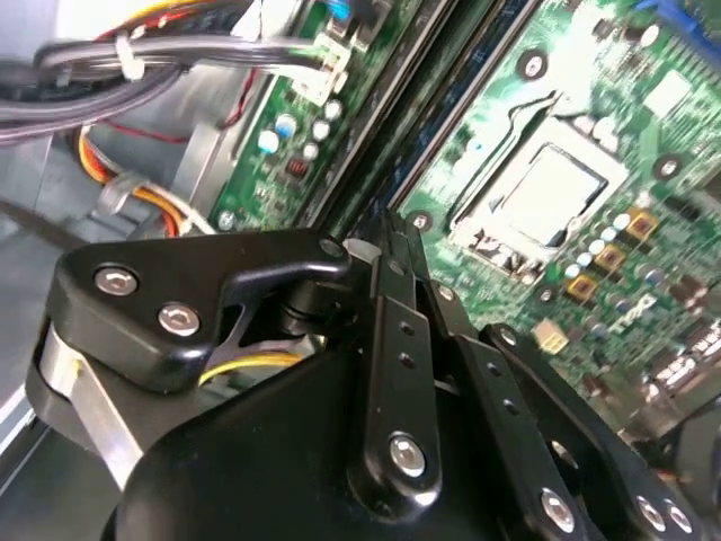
Q: What's the distance to the spot at (101, 374) from the camera position?
A: 7.1 centimetres
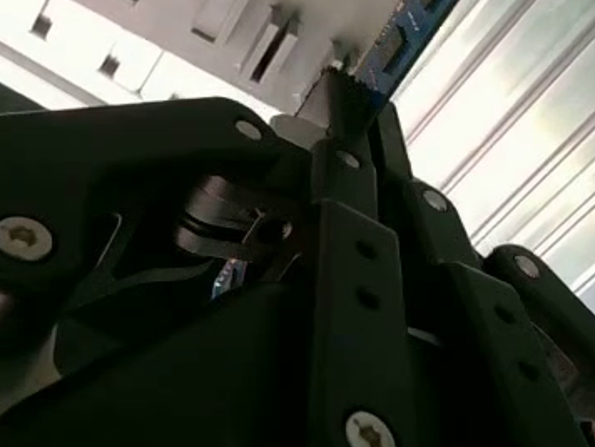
Q: What's the distance to the spot at (47, 210) from the camera position?
A: 8.1 centimetres
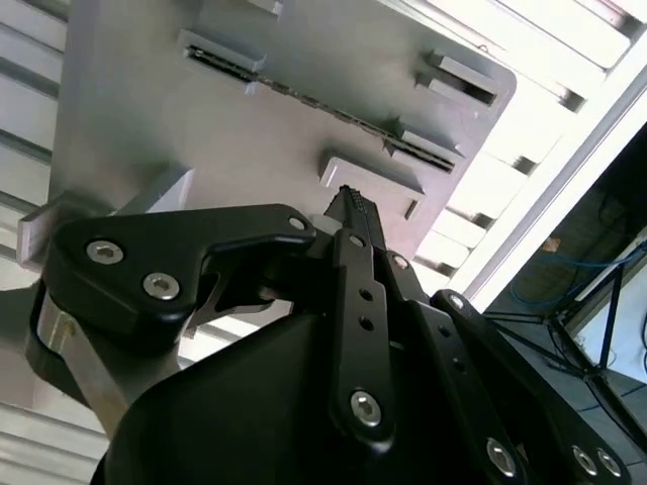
Q: What's the distance to the ram at (324, 102) from the camera position?
A: 20.7 centimetres
